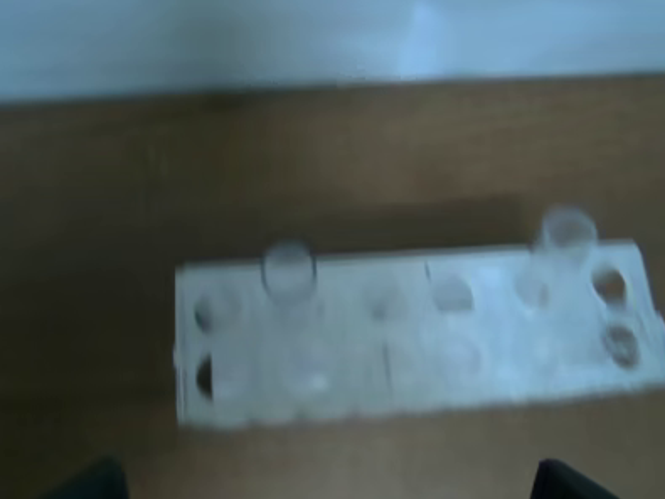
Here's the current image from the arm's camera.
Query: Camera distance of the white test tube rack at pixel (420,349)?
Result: Roughly 7.8 in.
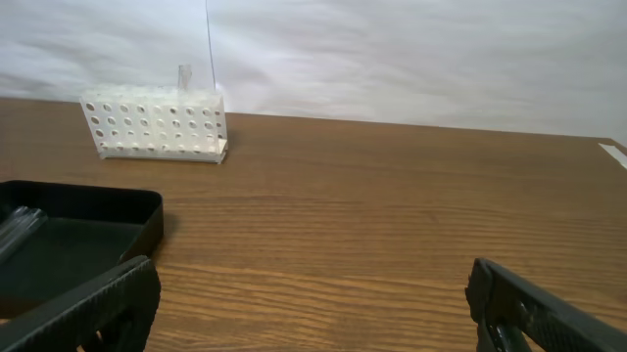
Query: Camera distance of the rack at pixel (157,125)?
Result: Roughly 17.6 in.
